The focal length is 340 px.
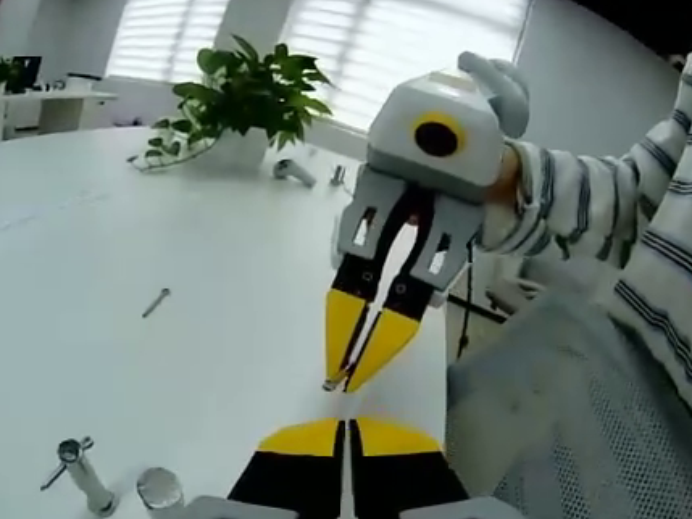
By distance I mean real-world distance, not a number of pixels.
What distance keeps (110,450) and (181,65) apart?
11.306ft

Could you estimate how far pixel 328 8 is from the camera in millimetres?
2112

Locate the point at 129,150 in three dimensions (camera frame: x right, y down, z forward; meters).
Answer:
(-0.573, -0.295, 0.745)

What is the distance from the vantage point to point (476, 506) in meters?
0.053

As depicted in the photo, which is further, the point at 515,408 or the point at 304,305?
the point at 304,305

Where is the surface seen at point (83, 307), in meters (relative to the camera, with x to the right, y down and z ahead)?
(-0.242, 0.042, 0.244)

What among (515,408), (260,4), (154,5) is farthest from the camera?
(154,5)

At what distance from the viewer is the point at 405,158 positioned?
0.182m

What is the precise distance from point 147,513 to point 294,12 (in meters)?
2.953

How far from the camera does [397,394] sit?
29.5cm

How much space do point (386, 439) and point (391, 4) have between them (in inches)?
108.09

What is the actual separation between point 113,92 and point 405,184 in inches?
161.36

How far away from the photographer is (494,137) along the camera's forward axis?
0.154m

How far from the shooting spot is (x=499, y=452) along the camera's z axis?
0.247 meters

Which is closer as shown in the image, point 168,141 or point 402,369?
point 402,369

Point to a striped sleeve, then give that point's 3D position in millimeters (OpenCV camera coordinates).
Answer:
[610, 207], at (254, -52, 253)

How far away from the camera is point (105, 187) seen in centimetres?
48.9

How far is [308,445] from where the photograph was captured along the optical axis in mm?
87
